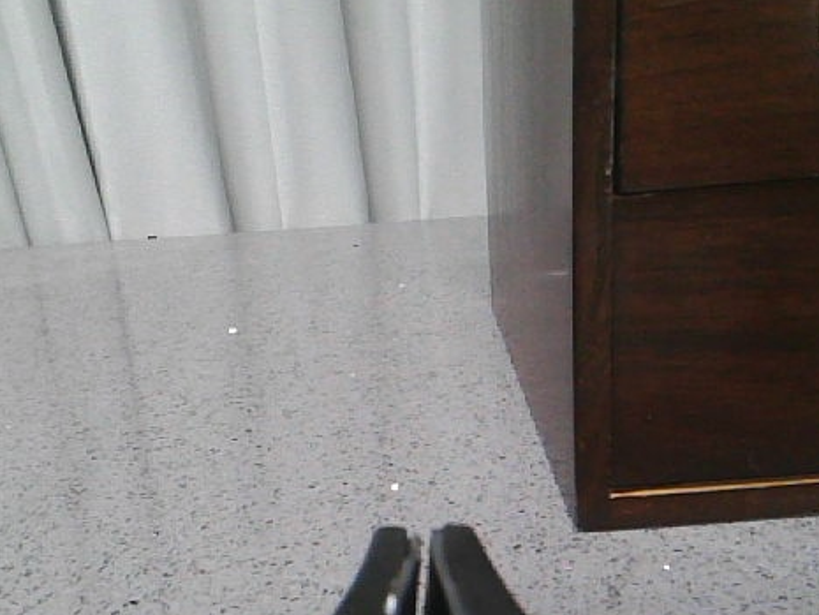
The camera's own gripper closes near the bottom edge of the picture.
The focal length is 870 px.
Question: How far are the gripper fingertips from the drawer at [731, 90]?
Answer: 7.5 in

